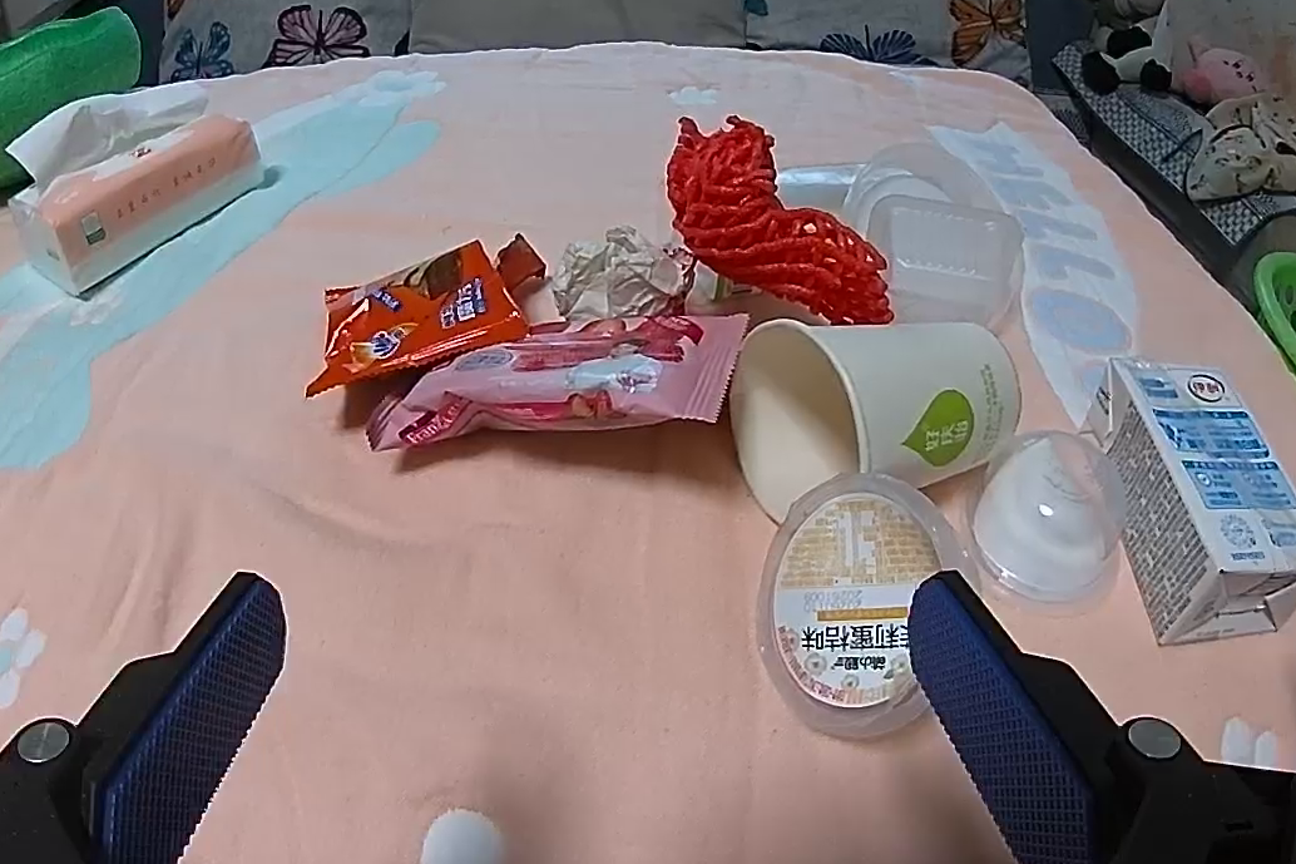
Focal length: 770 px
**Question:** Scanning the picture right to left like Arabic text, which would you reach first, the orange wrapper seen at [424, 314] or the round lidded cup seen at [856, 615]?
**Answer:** The round lidded cup.

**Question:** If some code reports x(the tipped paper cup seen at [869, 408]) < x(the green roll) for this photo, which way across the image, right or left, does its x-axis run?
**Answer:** Left.

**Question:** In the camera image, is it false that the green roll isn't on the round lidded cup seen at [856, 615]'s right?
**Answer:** No.

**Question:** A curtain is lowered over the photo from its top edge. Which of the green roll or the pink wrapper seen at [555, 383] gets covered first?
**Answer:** The green roll.

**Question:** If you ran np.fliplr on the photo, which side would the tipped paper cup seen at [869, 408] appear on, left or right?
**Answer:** Left.

